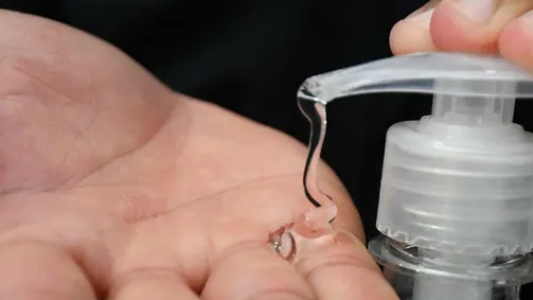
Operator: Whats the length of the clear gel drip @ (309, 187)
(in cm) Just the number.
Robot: 3.0
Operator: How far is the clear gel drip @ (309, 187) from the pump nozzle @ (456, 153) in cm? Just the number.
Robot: 4.5
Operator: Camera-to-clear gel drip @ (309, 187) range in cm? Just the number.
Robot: 24.3
